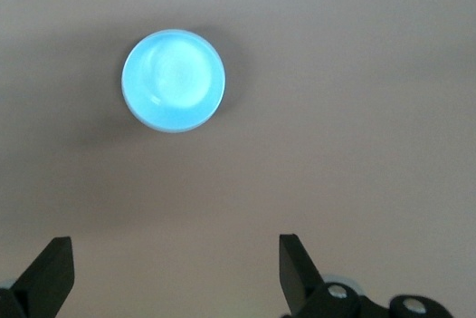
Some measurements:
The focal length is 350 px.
To touch the blue bowl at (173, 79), the robot must shift its gripper 2.0 centimeters to the left, 7.0 centimeters up and 29.8 centimeters forward.
